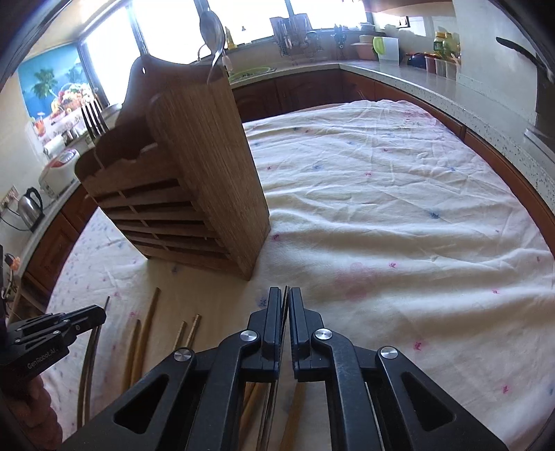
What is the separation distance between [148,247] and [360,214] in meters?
0.201

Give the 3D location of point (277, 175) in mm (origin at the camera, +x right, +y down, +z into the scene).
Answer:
(-6, -75, 249)

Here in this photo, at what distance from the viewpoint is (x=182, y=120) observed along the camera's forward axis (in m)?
0.083

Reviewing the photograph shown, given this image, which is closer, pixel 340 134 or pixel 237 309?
pixel 237 309

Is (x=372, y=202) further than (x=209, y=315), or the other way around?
(x=372, y=202)

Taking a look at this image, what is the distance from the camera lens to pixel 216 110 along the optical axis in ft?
0.333

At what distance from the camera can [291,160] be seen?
0.264 m

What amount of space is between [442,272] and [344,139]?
0.746 ft

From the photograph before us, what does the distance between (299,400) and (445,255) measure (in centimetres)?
14.5

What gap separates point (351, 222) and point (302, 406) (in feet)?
0.470

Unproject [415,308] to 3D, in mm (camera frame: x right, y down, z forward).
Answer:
(87, 46, 115)

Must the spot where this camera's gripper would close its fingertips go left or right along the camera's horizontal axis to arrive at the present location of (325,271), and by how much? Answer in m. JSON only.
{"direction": "right", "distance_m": 0.030}

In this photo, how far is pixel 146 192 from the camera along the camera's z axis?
0.111 m

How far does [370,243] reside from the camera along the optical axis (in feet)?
0.511

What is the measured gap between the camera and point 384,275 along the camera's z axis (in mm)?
137

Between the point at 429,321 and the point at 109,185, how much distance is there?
24.1 centimetres

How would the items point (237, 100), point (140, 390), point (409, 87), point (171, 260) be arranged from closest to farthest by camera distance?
1. point (140, 390)
2. point (171, 260)
3. point (409, 87)
4. point (237, 100)

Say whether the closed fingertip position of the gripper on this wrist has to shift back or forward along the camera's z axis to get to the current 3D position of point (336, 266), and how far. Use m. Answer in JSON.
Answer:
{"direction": "forward", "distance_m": 0.022}

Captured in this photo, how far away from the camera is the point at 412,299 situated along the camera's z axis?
120 mm

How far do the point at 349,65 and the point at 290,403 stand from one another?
109.9 centimetres

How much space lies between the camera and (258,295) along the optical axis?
152 millimetres

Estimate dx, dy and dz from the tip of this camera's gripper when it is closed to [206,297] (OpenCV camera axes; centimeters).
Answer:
(-6.2, 1.1, 3.1)

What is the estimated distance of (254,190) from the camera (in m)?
0.157

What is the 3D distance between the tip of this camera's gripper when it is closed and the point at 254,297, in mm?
31

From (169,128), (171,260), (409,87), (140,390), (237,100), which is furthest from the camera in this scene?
(237,100)

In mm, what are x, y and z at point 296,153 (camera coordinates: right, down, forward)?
(19, -114, 274)

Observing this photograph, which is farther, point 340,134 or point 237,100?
point 237,100
